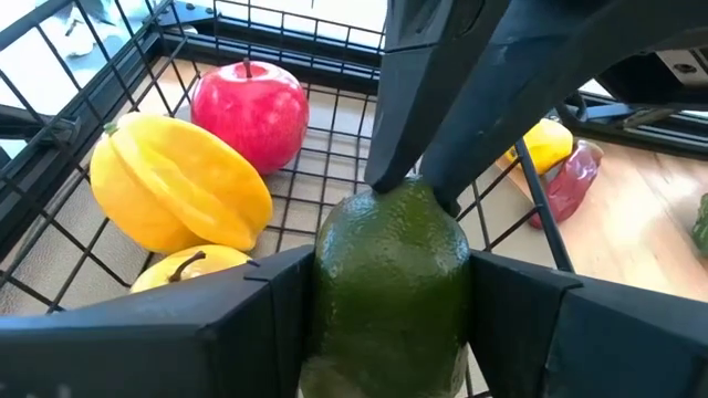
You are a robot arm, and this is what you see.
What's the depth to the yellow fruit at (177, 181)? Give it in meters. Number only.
0.178
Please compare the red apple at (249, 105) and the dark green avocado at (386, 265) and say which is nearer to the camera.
dark green avocado
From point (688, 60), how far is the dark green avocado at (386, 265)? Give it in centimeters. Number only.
12.4
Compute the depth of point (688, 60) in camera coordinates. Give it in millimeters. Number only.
117
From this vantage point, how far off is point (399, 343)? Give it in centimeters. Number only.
8.9
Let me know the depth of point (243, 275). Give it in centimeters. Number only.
6.7
